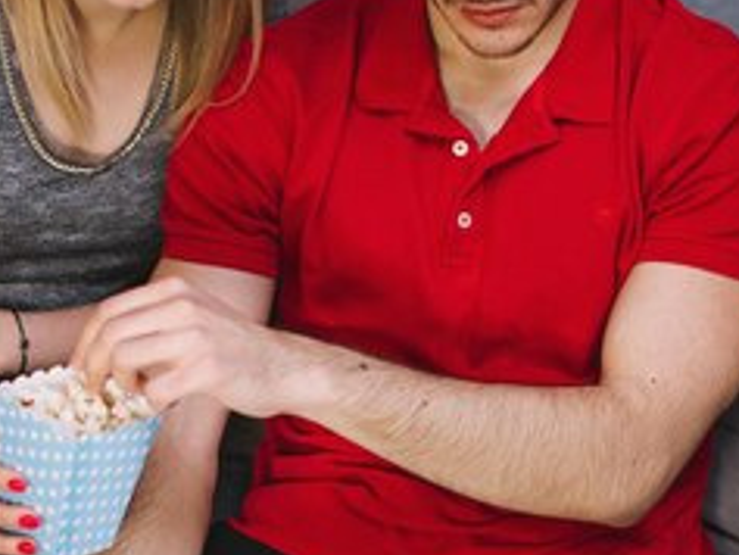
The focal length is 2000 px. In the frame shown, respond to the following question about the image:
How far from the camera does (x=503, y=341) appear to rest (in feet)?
6.54

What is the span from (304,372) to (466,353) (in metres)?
0.28

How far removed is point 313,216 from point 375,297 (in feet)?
0.34

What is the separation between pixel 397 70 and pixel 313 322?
0.28 meters

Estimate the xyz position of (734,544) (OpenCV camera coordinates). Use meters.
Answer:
(0.41, 0.30, 2.24)

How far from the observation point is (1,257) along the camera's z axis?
2238 mm

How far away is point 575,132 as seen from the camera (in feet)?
6.39

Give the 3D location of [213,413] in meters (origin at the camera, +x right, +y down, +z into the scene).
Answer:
(-0.16, 0.14, 2.07)

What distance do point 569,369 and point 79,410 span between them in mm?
520

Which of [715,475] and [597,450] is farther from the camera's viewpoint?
[715,475]

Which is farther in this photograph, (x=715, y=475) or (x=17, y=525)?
(x=715, y=475)

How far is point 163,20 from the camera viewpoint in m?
2.23

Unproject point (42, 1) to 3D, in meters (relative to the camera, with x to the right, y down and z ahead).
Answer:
(-0.35, -0.30, 2.16)

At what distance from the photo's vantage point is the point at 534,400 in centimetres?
186

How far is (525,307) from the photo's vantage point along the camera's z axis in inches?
77.5

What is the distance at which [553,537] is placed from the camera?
1973 mm

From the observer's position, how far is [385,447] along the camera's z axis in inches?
72.5

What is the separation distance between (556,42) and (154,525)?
24.4 inches

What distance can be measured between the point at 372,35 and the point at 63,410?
1.86 ft

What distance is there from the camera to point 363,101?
2.02 metres
